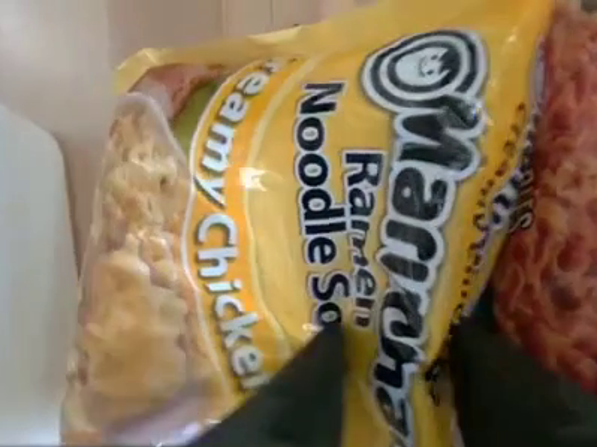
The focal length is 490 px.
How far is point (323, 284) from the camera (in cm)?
10.0
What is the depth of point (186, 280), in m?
0.11
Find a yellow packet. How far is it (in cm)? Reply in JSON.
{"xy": [305, 196], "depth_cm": 9.9}
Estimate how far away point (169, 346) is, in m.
0.11
